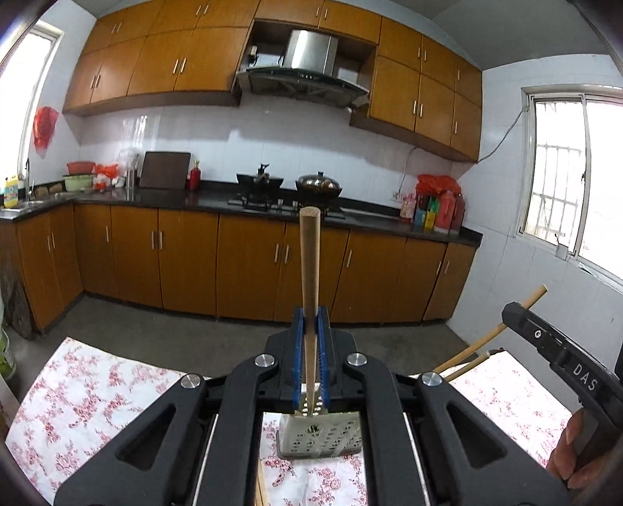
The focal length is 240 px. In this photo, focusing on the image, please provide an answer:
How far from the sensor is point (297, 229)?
4.430ft

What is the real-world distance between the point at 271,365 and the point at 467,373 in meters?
0.630

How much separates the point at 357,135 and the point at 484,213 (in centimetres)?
123.9

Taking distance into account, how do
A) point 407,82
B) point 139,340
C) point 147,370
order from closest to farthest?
point 147,370, point 139,340, point 407,82

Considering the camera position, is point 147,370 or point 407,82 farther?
point 407,82

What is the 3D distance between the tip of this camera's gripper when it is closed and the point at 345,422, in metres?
0.182

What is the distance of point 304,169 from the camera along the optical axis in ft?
5.841

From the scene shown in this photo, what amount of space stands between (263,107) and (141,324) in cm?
177.1

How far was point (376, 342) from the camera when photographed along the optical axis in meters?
1.555

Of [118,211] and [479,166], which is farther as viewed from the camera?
[479,166]

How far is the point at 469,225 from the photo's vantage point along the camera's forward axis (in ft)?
5.754

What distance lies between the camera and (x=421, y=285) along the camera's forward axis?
64.37 inches

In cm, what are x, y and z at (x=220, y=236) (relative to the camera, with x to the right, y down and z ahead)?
(-50.2, -9.5, 127.8)

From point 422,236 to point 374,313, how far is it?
64.4 centimetres

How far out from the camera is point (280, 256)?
54.28 inches

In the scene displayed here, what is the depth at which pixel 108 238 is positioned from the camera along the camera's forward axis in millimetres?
1121

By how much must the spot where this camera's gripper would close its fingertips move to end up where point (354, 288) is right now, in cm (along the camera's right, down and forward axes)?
(28.2, 19.7, 140.9)

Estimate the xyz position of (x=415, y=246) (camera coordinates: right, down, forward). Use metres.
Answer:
(0.706, -0.041, 1.520)

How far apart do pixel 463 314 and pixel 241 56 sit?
2576mm

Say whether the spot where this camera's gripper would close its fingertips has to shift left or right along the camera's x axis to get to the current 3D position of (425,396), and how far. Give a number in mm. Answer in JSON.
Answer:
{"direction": "right", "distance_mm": 37}

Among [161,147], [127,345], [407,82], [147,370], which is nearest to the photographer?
[147,370]

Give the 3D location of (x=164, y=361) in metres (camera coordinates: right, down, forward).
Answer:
(-0.785, 0.580, 1.015)

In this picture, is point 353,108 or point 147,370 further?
point 353,108

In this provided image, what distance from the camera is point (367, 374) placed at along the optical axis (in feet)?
0.236

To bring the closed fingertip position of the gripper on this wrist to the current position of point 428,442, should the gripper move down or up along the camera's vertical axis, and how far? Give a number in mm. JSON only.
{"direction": "down", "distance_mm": 21}

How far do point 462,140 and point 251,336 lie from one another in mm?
2185

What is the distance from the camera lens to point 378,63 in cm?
125.3
